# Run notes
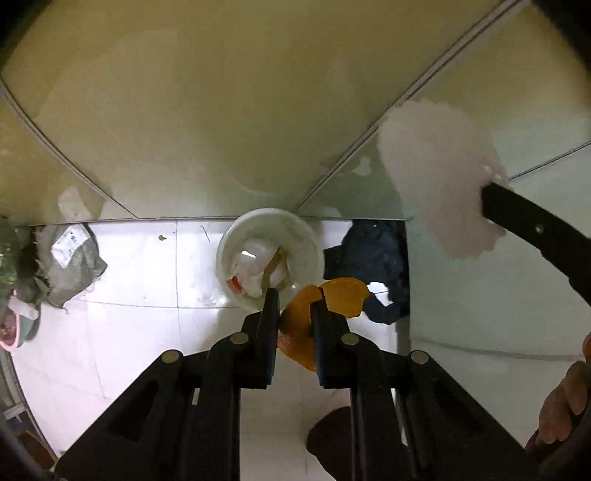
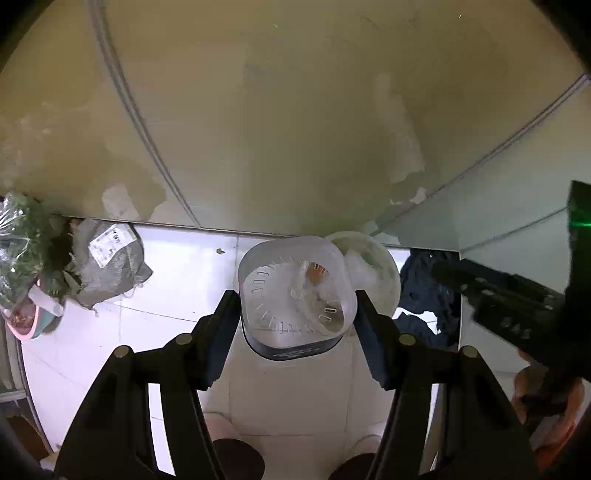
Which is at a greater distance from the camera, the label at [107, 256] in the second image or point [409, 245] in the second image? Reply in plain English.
Of the label at [107, 256] in the second image and point [409, 245] in the second image, the more remote from the camera is point [409, 245] in the second image.
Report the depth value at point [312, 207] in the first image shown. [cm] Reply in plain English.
The distance from the camera to point [312, 207] in the first image shown is 48.1 centimetres.
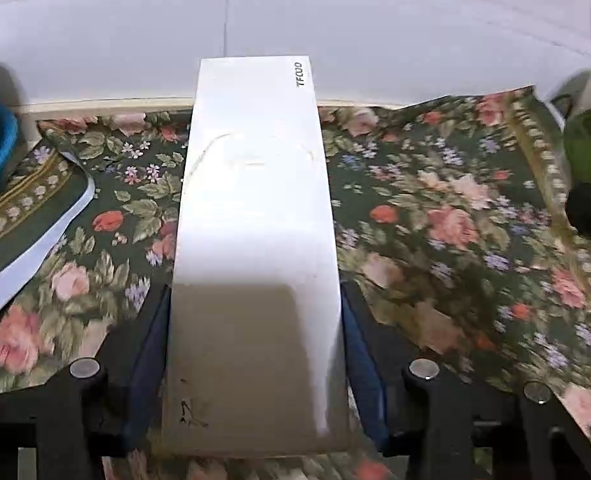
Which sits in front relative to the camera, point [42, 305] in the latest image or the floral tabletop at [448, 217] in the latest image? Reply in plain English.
Comparing how far point [42, 305] in the latest image and the floral tabletop at [448, 217] in the latest image are from the camera, the nearer is point [42, 305] in the latest image.
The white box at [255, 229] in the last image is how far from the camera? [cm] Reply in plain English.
The distance between the camera and the white box at [255, 229] in the last image comes out to 11.5 centimetres.
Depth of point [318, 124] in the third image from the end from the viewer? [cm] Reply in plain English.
The photo places point [318, 124] in the third image from the end at a depth of 22.0 centimetres.
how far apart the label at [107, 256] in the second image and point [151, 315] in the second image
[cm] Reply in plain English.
Measured point to point, the label at [107, 256] in the second image and point [151, 315] in the second image are 16.6 centimetres apart.
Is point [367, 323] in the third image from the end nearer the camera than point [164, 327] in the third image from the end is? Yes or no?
No.
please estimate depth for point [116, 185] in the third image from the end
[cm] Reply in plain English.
The z-distance from the camera to point [116, 185] in the third image from the end is 28.1 centimetres.
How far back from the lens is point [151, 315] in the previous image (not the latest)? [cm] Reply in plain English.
The depth of point [151, 315] in the previous image (not the latest) is 40.7 centimetres.
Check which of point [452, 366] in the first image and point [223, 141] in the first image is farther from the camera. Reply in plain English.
Depth comparison of point [452, 366] in the first image and point [223, 141] in the first image: the farther is point [452, 366] in the first image.
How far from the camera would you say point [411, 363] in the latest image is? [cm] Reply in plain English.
Point [411, 363] in the latest image has a depth from the camera of 7.9 centimetres.
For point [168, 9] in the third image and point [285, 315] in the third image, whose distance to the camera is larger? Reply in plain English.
Between point [285, 315] in the third image and point [168, 9] in the third image, the one that lies farther from the camera is point [168, 9] in the third image.
